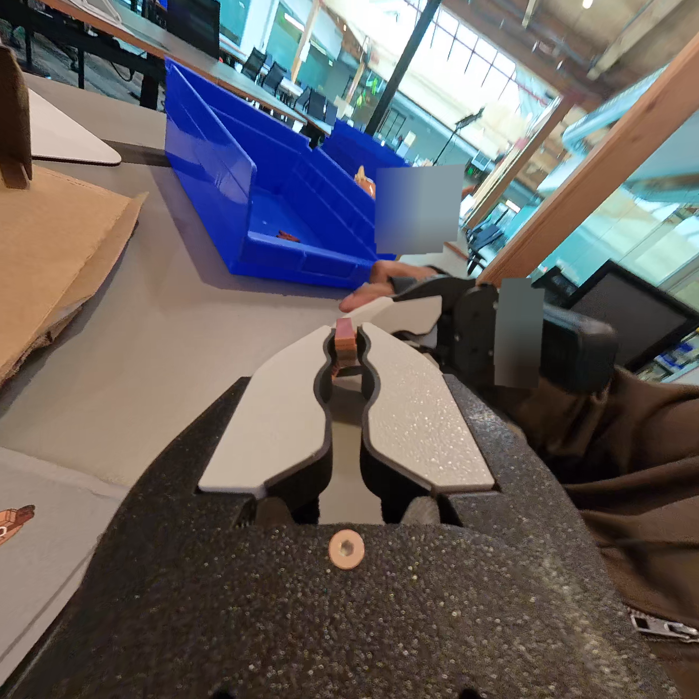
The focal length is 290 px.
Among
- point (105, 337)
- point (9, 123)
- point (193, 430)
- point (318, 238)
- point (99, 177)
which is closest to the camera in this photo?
point (193, 430)

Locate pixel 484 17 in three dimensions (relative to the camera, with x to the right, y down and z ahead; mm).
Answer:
(2019, -4954, 4378)

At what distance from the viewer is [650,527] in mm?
254

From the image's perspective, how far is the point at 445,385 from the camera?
0.298 feet

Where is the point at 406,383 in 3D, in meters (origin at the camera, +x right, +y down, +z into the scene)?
(0.018, 0.011, 0.092)

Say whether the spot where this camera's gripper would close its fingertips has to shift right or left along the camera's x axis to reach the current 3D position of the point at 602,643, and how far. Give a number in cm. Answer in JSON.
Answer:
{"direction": "right", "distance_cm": 3.6}

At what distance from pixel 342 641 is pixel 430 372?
0.070 metres

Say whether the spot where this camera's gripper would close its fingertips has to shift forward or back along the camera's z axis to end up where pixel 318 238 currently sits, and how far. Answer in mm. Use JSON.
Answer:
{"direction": "forward", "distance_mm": 323}

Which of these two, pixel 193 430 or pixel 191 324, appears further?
pixel 191 324

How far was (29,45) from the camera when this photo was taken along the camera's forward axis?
216.4 cm

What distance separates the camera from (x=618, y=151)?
51.00 inches

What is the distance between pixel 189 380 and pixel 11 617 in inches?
4.49

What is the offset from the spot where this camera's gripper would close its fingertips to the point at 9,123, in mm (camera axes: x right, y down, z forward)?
(-242, -152, 66)

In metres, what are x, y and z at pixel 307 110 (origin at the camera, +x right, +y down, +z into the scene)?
(-0.567, -3.230, 3.957)

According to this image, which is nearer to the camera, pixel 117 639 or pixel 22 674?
pixel 117 639

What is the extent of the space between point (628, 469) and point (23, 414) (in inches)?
19.39

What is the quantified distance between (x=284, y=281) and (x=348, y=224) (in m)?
0.162

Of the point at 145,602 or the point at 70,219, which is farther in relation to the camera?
the point at 70,219

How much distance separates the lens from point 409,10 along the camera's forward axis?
15.621ft

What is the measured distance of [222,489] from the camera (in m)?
0.063

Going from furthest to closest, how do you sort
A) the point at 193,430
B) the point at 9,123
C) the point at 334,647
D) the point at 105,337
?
the point at 9,123, the point at 105,337, the point at 193,430, the point at 334,647

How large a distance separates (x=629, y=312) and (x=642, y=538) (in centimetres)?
74.5

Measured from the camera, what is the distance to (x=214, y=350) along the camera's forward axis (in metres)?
0.210

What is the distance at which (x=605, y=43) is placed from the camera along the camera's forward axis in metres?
3.928

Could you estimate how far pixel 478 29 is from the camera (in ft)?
14.433

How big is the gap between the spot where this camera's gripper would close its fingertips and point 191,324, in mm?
137

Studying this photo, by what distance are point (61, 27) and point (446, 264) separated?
177.8 cm
